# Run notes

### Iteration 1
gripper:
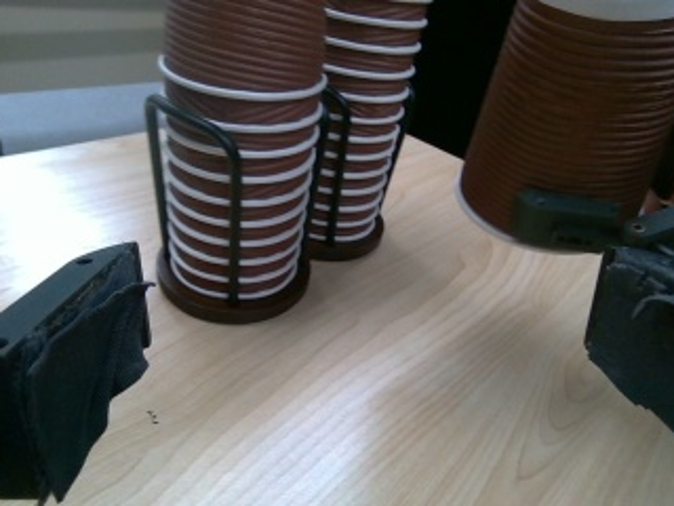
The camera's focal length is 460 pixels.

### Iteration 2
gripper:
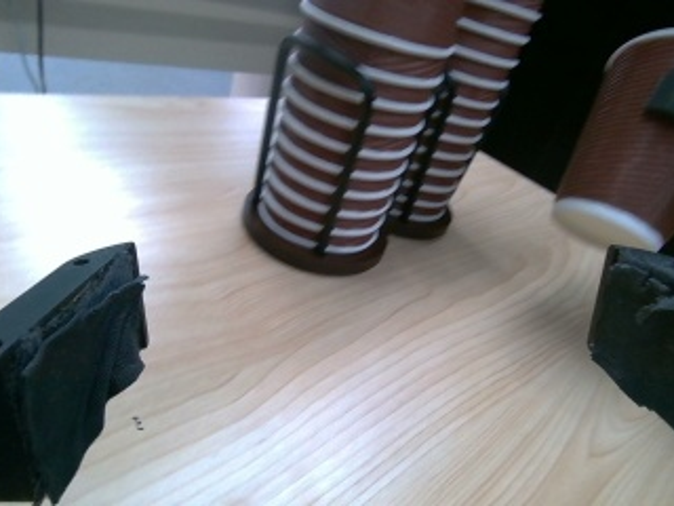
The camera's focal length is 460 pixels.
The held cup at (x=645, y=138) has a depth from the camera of 24.8 cm.
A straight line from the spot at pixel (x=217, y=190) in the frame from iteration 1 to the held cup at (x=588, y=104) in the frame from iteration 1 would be 17.5 cm long.
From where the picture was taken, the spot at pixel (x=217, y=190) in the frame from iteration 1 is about 24.1 cm away.
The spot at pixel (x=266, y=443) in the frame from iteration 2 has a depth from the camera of 19.1 cm.
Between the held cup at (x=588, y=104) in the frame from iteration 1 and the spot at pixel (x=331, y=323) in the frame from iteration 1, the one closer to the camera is the held cup at (x=588, y=104) in the frame from iteration 1.
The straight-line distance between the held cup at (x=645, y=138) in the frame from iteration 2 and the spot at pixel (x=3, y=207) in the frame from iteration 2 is 36.3 cm.
